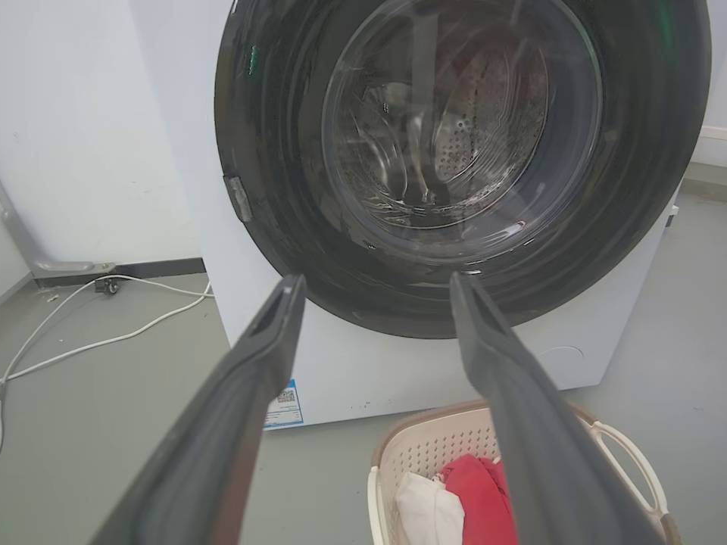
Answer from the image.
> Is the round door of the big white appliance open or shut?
The round door is shut.
> How far away does the basket at pixel <435, 446> sit from the point where this was shot? (in cm)
Around 53.9 cm.
> I'm trying to tell which is farther from the camera, the spot at <530, 20> or the spot at <176, 234>.
It's the spot at <176, 234>.
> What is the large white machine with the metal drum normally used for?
It is normally used for washing clothes.
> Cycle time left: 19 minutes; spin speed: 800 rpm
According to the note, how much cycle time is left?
19 minutes
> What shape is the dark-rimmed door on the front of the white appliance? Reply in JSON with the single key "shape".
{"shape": "round"}
